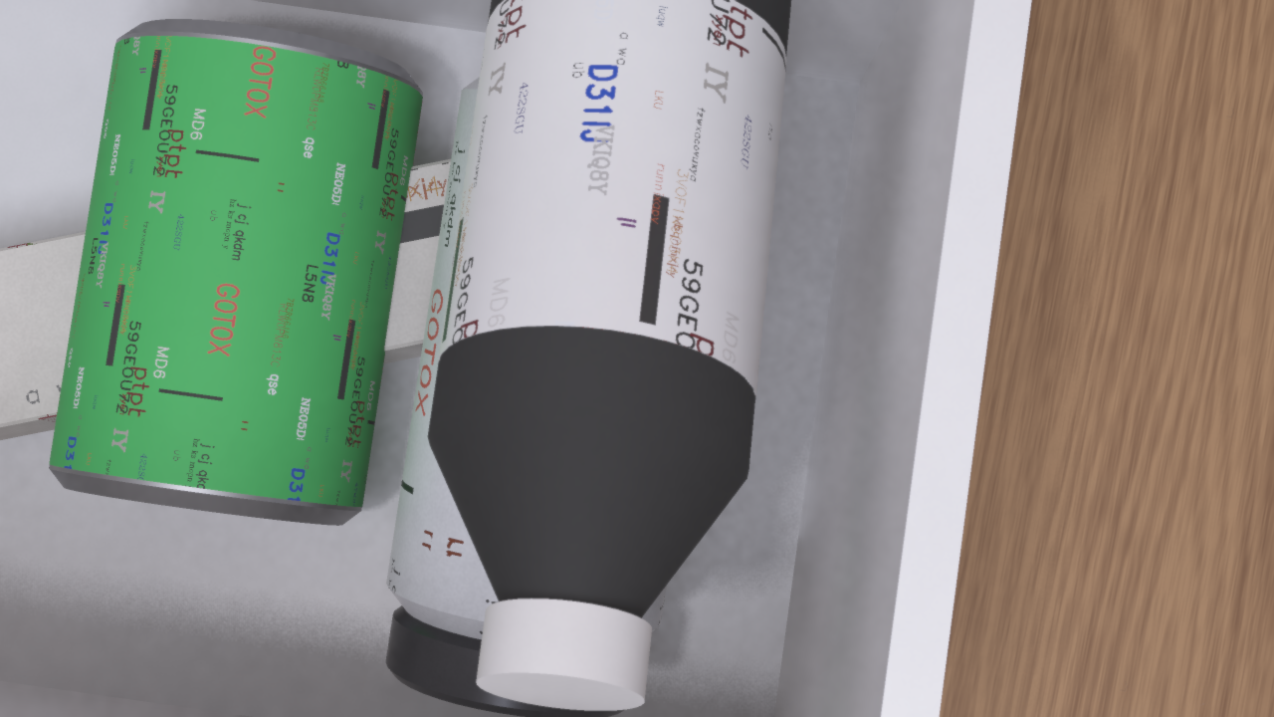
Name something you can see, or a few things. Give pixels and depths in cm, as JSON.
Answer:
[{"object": "bottle", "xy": [605, 320], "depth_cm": 36.8}]

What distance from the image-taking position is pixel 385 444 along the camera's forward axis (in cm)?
54.5

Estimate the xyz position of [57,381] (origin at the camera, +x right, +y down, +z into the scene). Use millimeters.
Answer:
(-139, 6, 508)

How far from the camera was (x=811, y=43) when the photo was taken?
0.511 metres

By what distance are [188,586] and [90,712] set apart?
0.156 ft

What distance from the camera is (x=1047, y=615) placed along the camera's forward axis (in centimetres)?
54.5

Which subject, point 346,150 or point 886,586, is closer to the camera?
point 886,586

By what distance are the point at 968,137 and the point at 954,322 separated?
0.095 ft

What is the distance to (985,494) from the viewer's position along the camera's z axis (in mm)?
547

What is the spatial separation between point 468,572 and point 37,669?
14.8cm

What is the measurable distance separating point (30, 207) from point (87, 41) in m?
0.046

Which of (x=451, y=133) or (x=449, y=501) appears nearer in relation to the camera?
(x=449, y=501)

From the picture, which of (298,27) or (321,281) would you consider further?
(298,27)

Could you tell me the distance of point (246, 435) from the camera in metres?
0.473

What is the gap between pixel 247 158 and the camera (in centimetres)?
47.5

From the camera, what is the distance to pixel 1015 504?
0.547 meters

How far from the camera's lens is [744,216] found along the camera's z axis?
0.389m

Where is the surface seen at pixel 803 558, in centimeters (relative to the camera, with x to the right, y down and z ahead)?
(4.1, 4.8, 51.6)
